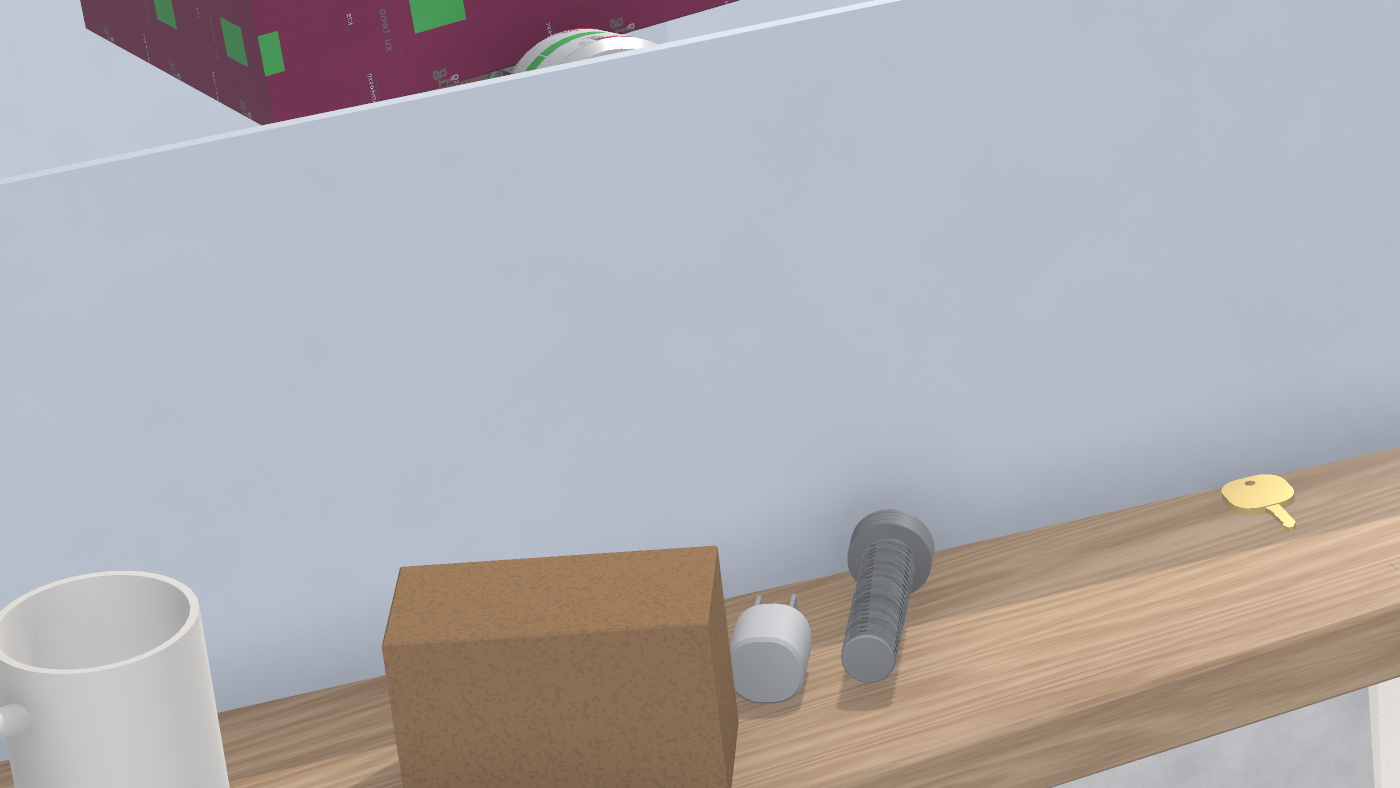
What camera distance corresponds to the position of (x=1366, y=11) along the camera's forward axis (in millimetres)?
2008

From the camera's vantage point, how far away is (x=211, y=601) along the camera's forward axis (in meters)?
1.98

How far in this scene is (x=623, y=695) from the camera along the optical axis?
1.88m

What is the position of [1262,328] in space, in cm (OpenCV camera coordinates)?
(20.9, -2.4, 204.9)

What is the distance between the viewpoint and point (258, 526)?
6.471 ft

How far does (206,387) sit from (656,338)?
0.16m

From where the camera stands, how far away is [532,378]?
1.98 m

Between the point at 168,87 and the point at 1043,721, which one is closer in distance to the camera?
the point at 1043,721

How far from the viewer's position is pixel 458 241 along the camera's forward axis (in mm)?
1948

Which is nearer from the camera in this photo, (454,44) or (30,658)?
(30,658)

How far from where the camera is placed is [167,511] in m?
1.96

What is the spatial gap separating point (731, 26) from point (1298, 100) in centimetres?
42.2

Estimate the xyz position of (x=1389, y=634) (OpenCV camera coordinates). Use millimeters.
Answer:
(248, 86, 1978)

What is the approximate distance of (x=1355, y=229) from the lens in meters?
2.04

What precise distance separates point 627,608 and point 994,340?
0.701ft

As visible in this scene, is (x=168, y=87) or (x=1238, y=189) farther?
(x=168, y=87)

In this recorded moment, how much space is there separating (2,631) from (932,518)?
14.70 inches

